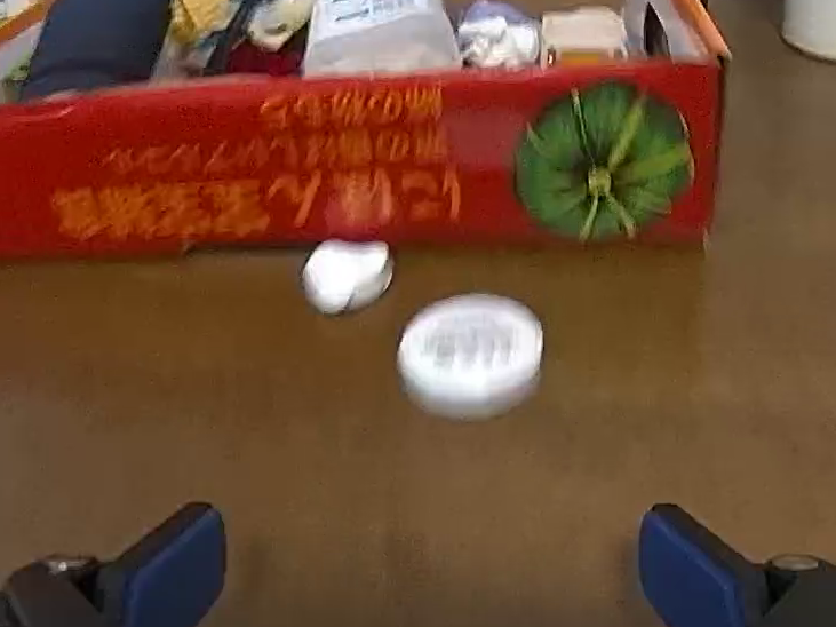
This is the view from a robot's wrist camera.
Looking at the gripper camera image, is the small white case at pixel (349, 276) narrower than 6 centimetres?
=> Yes.
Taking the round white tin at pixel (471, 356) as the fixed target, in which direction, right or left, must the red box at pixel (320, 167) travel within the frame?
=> right
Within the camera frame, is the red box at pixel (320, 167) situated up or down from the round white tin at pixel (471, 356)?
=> up
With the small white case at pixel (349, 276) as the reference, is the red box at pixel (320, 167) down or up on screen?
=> up
